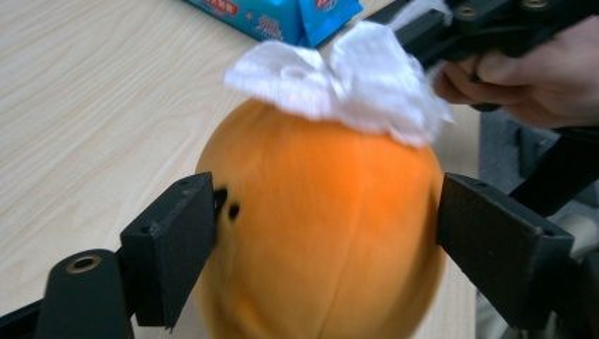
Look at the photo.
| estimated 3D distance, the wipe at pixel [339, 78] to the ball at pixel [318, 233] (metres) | 0.051 |
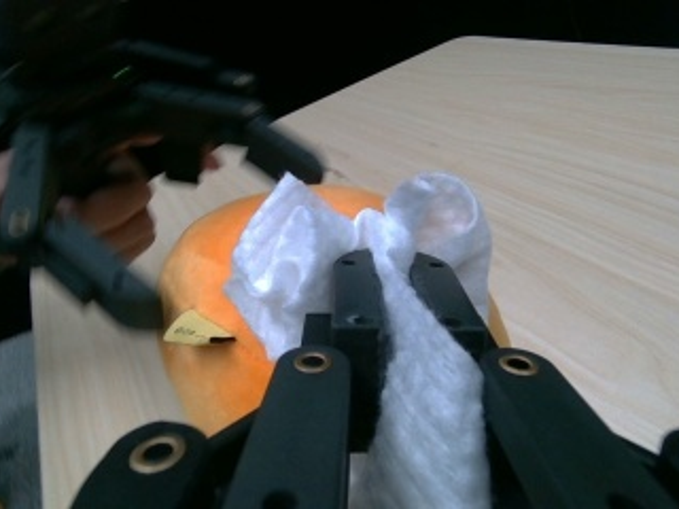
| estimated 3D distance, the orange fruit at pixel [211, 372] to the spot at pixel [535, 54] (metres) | 0.547 |
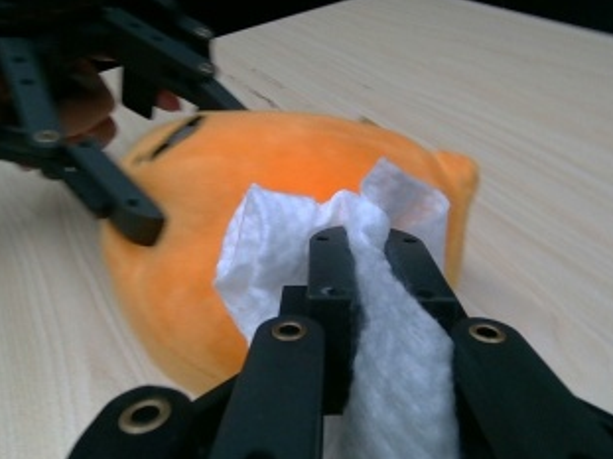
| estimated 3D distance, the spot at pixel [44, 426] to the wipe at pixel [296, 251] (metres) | 0.151 |
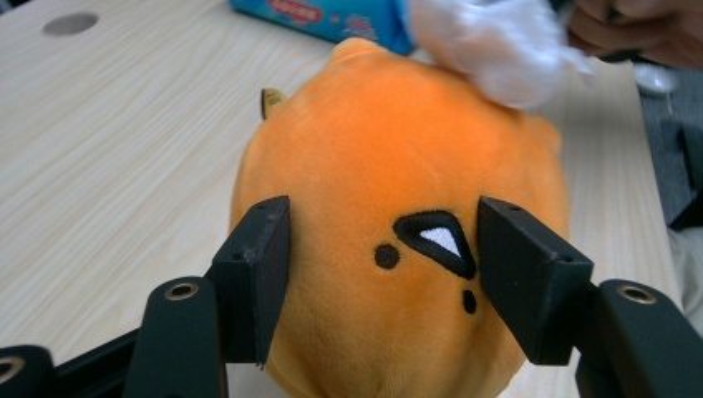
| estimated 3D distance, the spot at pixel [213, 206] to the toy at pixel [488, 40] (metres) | 0.169 |
